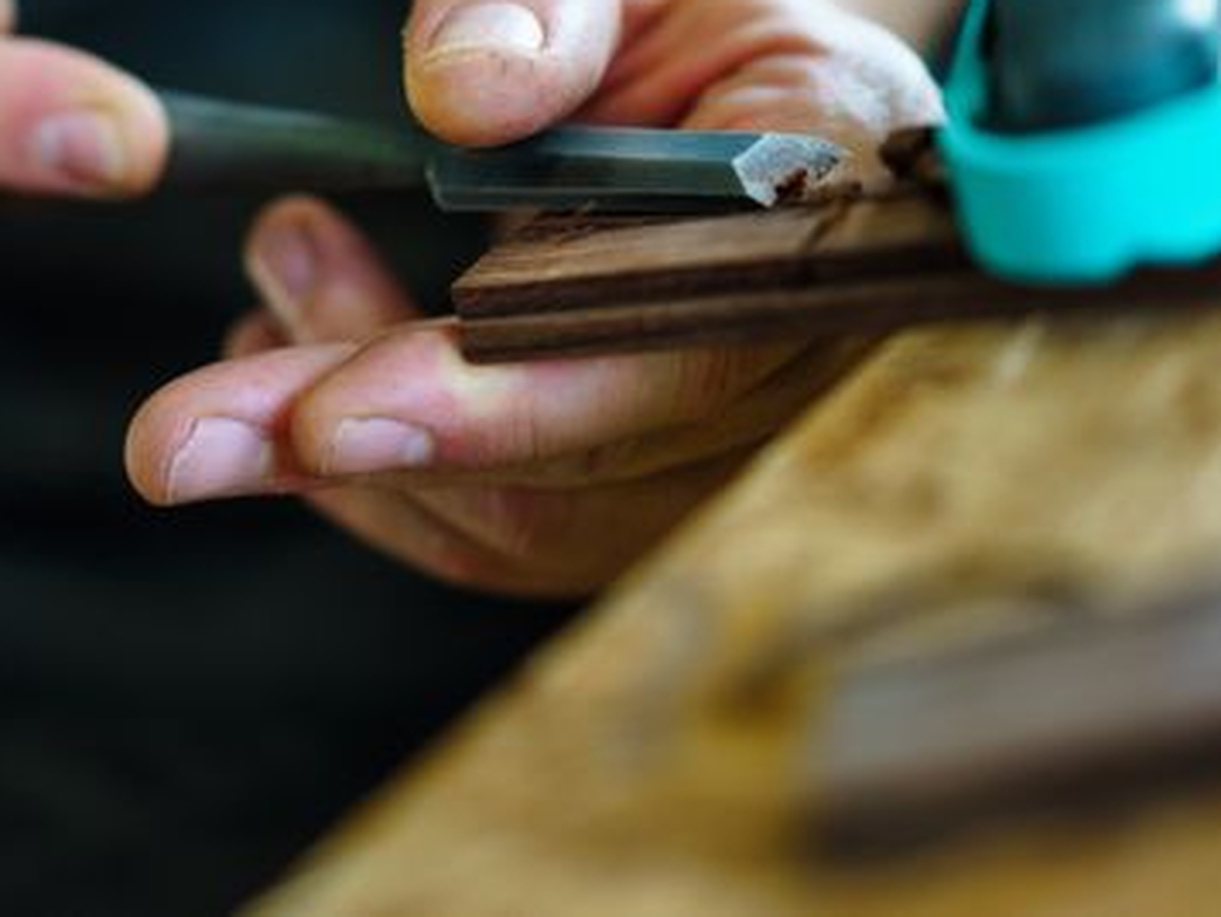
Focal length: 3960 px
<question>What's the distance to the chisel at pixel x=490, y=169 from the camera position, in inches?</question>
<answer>18.6</answer>
